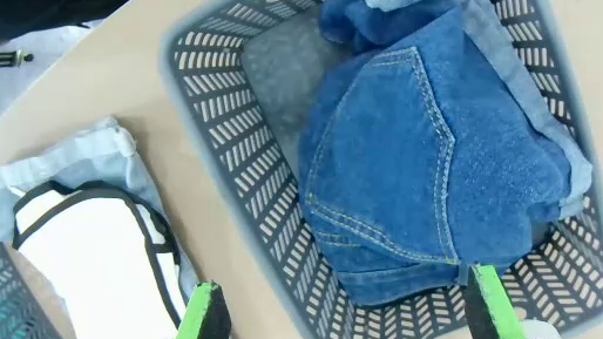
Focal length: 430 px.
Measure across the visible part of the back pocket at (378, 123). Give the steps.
Actual size ≈ 13.2 cm
Edges: (378, 54), (380, 248)
Apparent size = √((380 − 378)² + (248 − 54)²) = 194 px
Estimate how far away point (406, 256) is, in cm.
28.8
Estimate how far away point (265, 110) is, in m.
0.360
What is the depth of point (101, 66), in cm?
35.1
